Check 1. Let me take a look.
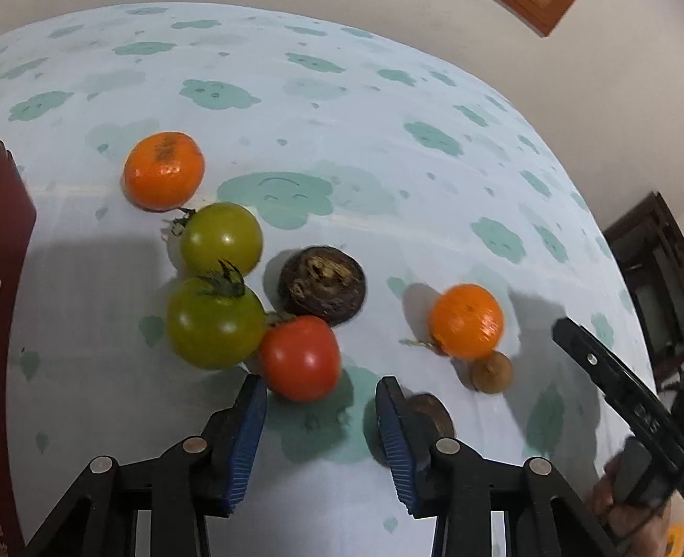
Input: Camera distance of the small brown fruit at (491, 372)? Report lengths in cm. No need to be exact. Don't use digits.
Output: fifteen centimetres
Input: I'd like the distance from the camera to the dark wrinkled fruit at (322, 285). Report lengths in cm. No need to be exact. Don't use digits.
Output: thirteen centimetres
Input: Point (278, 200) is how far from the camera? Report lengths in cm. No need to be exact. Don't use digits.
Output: seventeen centimetres
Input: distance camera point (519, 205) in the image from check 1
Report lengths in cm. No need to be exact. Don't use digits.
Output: thirty centimetres
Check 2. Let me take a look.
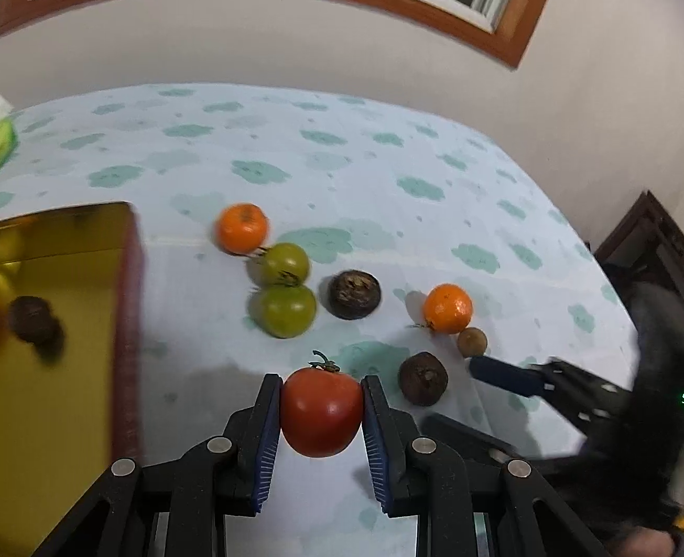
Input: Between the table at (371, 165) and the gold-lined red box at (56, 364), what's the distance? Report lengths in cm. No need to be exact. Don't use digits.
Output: forty centimetres
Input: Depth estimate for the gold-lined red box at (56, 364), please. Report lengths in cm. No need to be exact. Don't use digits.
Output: fourteen centimetres
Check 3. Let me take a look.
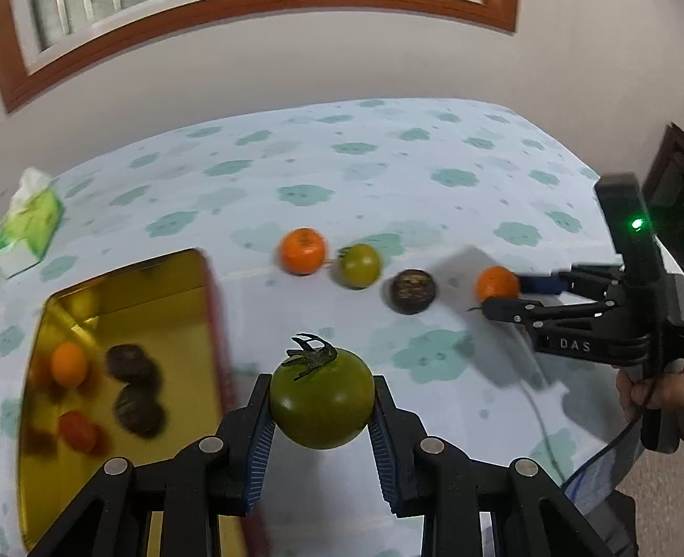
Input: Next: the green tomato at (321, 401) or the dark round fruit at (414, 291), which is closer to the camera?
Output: the green tomato
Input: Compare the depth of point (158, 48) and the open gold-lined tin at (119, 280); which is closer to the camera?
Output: the open gold-lined tin at (119, 280)
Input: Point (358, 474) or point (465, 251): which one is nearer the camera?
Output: point (358, 474)
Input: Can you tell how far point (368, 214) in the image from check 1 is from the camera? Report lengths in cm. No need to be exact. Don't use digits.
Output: twenty centimetres
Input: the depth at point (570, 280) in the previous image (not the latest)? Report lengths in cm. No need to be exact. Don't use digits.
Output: thirty-nine centimetres
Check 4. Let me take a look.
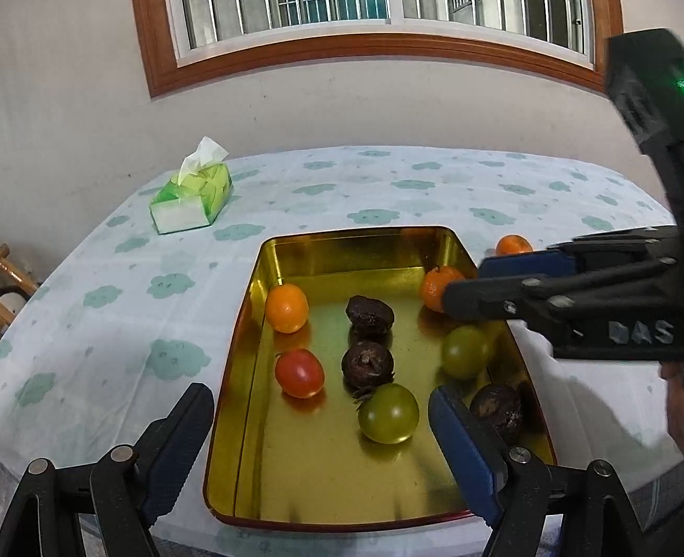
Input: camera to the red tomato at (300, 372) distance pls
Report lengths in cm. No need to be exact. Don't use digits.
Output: twenty centimetres
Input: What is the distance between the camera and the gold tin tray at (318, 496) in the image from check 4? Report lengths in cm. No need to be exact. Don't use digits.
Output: fifteen centimetres
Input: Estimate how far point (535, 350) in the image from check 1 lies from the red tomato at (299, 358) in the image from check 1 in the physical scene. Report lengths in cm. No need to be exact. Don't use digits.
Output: eighteen centimetres
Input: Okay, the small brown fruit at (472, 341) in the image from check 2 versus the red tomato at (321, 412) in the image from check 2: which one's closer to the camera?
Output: the red tomato
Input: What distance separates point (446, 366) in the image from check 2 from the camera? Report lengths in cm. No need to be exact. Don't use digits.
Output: twenty-three centimetres
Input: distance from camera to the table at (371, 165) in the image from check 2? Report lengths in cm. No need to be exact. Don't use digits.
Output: forty centimetres
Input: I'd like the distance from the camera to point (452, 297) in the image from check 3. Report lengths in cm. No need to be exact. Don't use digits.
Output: twenty-seven centimetres
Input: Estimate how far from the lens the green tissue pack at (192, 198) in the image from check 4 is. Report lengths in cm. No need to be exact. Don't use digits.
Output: forty centimetres
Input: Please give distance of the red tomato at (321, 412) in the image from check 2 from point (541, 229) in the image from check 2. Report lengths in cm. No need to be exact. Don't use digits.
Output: fifty-one centimetres
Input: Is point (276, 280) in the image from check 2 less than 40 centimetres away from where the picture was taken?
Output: yes
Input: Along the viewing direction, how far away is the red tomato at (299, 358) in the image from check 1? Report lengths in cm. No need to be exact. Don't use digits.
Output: eleven centimetres
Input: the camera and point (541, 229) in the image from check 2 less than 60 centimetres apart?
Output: yes
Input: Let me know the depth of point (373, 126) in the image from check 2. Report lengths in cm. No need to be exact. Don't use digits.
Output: fifty-one centimetres
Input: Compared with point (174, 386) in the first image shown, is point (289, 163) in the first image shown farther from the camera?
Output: yes
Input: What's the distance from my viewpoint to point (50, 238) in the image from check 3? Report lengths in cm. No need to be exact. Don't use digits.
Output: thirty-three centimetres
